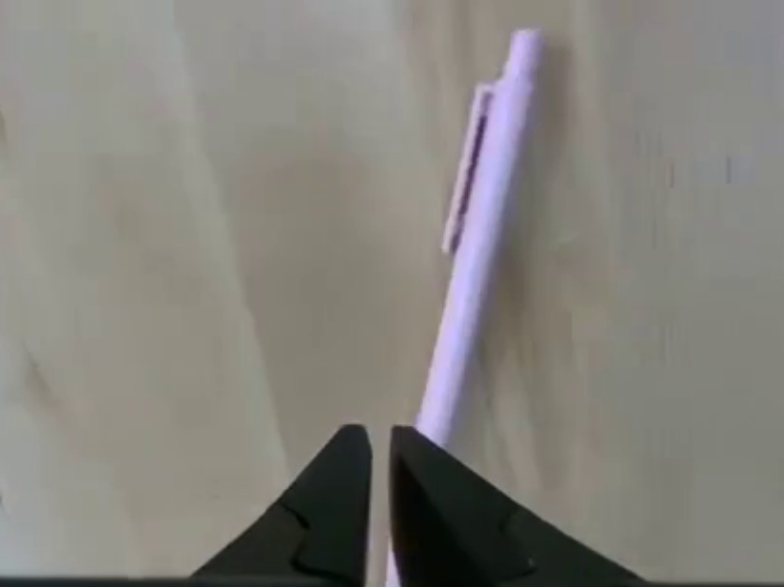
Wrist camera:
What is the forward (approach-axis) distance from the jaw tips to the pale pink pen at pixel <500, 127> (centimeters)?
5.0 cm more.
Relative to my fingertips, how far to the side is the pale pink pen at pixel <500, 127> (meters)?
Close to 0.027 m to the right.
